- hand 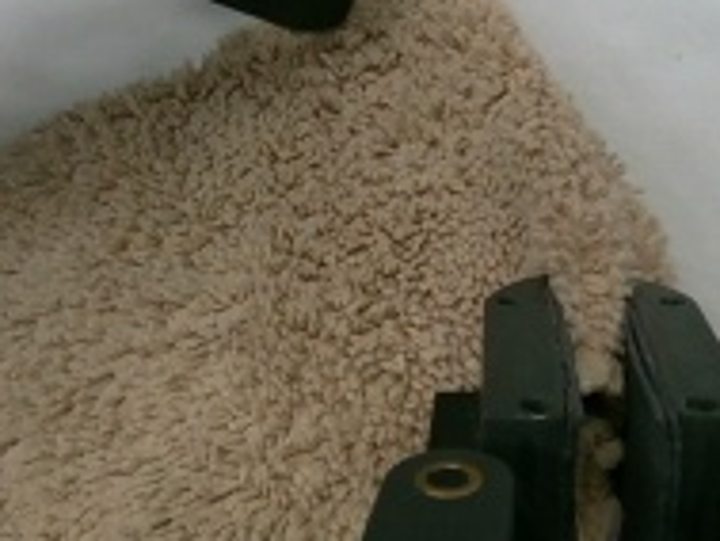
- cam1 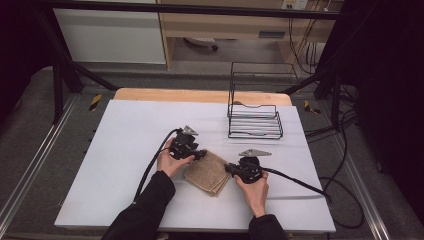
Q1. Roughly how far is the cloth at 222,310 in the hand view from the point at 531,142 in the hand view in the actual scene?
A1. About 5.9 cm.

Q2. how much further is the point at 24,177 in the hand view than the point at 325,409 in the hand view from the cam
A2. Around 8.2 cm, I think.

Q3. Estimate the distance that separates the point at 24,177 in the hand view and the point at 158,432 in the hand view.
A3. 9.1 cm or so.

